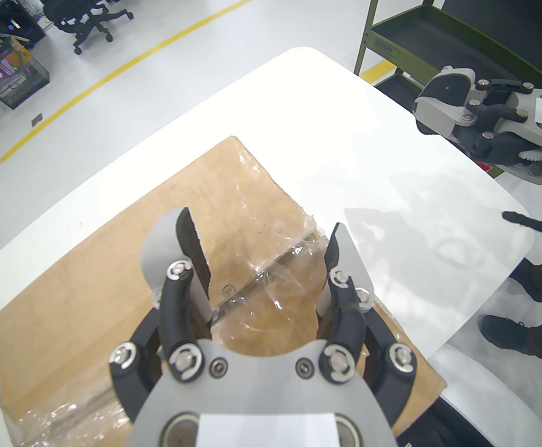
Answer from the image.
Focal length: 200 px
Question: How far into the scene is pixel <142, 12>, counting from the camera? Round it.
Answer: Roughly 188 centimeters from the viewpoint.

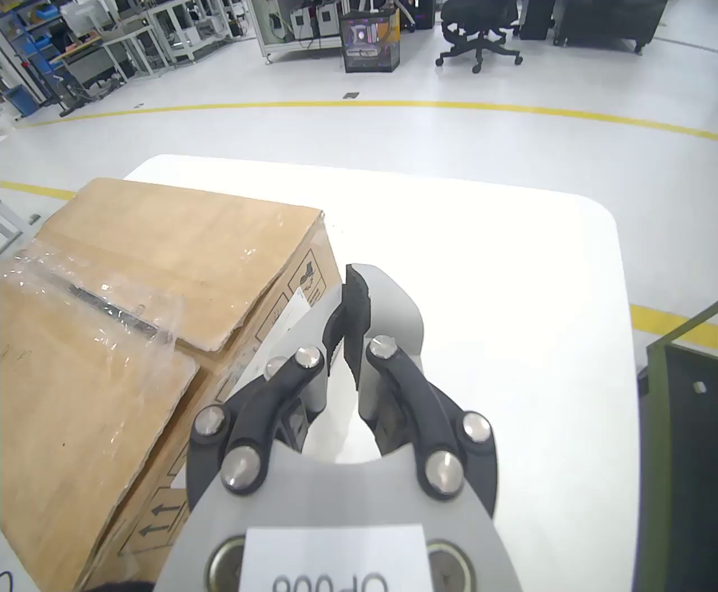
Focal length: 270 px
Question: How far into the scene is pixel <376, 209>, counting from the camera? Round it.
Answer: Roughly 43 centimeters from the viewpoint.

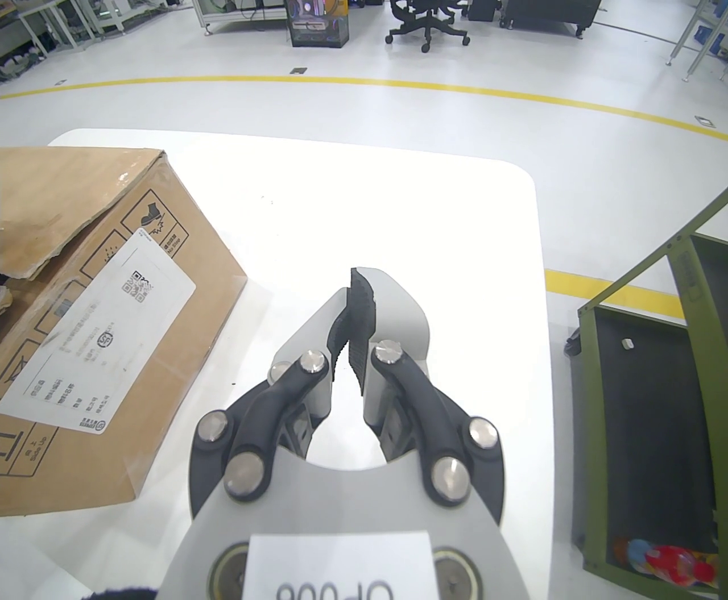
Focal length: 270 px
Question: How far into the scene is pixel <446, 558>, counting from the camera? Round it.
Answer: Roughly 5 centimeters from the viewpoint.

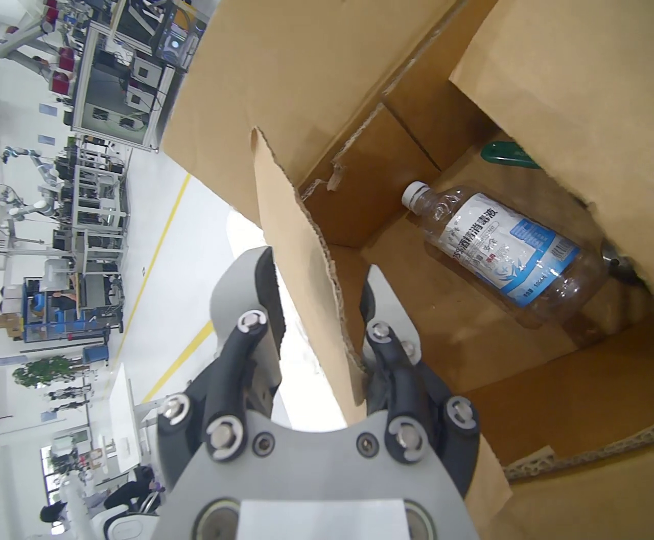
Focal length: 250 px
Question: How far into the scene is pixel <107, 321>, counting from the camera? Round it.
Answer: Roughly 424 centimeters from the viewpoint.

